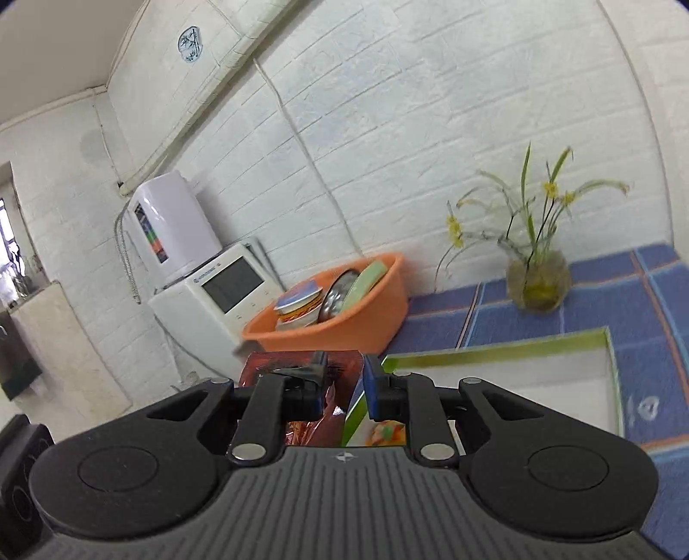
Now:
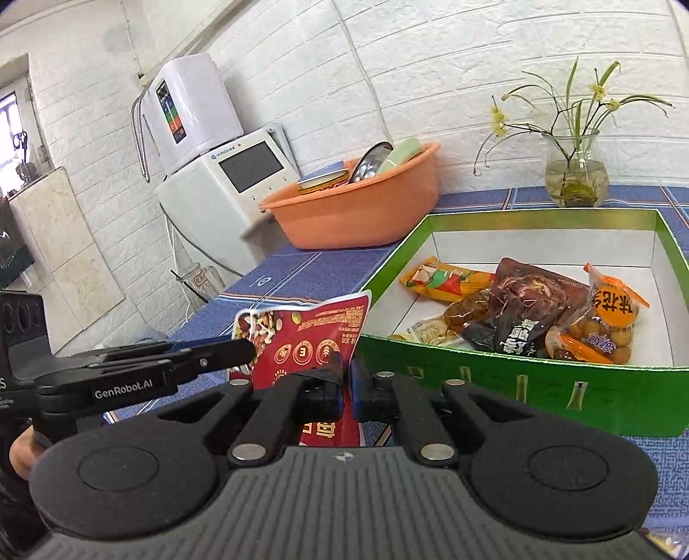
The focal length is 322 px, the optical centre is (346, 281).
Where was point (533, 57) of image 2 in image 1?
[486, 149]
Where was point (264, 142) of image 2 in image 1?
[242, 258]
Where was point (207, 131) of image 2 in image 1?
[187, 254]
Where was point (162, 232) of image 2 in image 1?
[159, 340]
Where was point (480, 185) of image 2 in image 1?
[449, 284]
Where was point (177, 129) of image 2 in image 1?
[159, 250]
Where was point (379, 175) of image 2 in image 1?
[344, 312]
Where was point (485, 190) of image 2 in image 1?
[454, 289]
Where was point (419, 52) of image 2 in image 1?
[374, 160]
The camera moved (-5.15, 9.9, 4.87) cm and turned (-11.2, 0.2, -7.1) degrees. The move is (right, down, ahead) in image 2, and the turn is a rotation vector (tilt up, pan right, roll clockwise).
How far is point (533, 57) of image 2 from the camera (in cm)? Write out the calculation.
Same point in image 1: (486, 149)
Lens distortion: too large to triangulate
Depth by eye ≈ 37.4 cm
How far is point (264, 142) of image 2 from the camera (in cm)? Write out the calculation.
Same point in image 1: (242, 258)
Lens distortion: too large to triangulate
Depth by eye ≈ 76.3 cm
